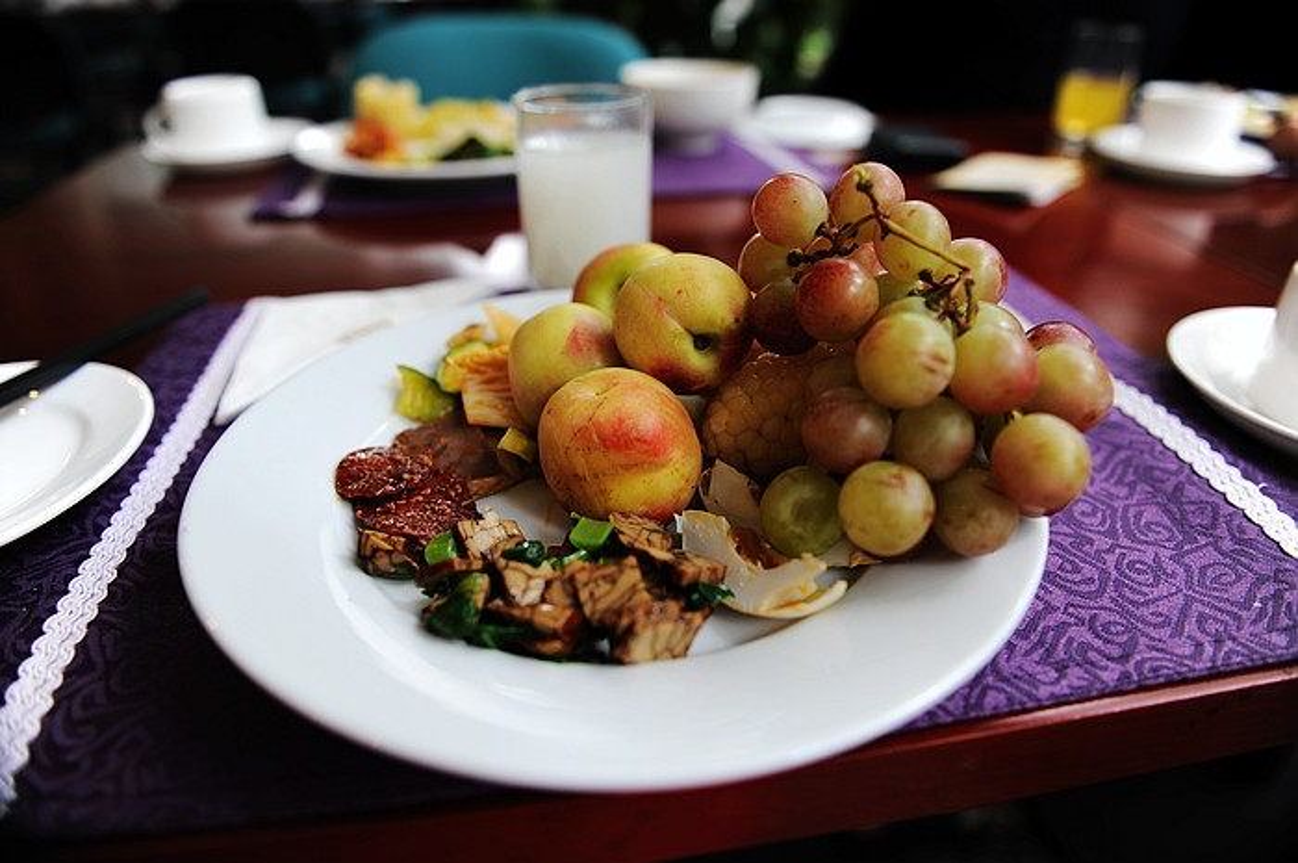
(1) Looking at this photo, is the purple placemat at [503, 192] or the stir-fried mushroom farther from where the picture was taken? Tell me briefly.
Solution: Looks like the purple placemat.
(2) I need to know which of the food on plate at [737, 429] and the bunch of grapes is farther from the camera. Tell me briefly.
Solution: That's the food on plate.
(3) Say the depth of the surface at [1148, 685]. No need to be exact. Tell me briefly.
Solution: The surface at [1148, 685] sits about 27 cm away.
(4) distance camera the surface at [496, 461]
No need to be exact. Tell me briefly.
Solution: 36 cm from the camera.
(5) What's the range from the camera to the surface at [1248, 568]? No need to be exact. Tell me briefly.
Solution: Roughly 30 cm from the viewpoint.
